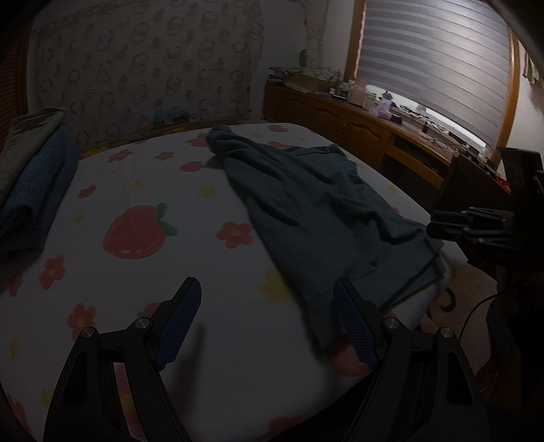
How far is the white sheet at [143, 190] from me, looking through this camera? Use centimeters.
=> The distance between the lens and the white sheet at [143, 190] is 22.9 cm.
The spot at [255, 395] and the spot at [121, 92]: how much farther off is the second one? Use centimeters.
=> The distance from the camera to the spot at [121, 92] exceeds that to the spot at [255, 395] by 110.0 cm.
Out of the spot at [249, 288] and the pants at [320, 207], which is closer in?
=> Comparing the spot at [249, 288] and the pants at [320, 207], the smaller distance from the camera belongs to the spot at [249, 288].
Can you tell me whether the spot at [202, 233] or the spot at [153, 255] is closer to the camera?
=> The nearer to the camera, of the spot at [202, 233] and the spot at [153, 255], is the spot at [153, 255].
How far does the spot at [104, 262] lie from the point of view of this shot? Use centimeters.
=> The image puts the spot at [104, 262] at a depth of 14.7 cm.
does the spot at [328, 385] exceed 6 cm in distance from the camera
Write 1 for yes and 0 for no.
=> 1
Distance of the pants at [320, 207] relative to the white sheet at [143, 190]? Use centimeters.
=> Between the white sheet at [143, 190] and the pants at [320, 207], the distance is 21.5 cm.
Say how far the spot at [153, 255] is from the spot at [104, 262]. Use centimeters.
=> The 3D distance between the spot at [153, 255] and the spot at [104, 262] comes to 5.1 cm.
